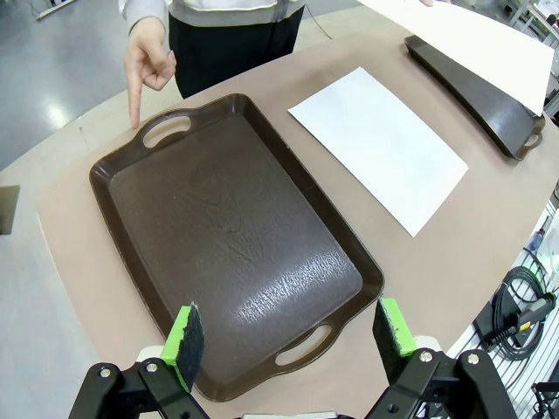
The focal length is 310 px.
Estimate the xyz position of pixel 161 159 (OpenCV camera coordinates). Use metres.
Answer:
(-0.193, -0.098, 0.461)

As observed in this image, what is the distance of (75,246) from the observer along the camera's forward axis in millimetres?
397

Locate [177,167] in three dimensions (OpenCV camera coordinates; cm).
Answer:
(-16.4, -8.4, 46.0)

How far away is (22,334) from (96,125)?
3.994 feet

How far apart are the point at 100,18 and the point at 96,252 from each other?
255.8 cm

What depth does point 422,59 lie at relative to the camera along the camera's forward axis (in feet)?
2.019

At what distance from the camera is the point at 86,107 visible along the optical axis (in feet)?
5.124

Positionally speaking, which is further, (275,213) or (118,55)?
(118,55)

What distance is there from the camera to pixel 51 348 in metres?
1.109

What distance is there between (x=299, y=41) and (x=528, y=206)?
1868 millimetres

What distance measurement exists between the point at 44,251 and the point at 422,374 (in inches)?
67.16

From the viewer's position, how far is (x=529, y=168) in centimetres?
58.8

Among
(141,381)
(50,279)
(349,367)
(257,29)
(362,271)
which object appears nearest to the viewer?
(141,381)

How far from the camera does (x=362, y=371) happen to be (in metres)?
0.397

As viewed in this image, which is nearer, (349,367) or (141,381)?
(141,381)

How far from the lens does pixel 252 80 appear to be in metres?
0.541

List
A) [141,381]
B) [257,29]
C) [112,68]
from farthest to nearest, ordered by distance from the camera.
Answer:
[112,68] → [257,29] → [141,381]

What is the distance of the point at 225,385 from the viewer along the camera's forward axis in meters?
0.368

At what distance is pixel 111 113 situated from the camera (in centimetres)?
157.3

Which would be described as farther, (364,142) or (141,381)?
(364,142)

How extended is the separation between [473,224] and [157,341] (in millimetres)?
553

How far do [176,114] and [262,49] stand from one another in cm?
29.4

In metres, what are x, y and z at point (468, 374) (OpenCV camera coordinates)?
(0.057, 0.047, 0.077)
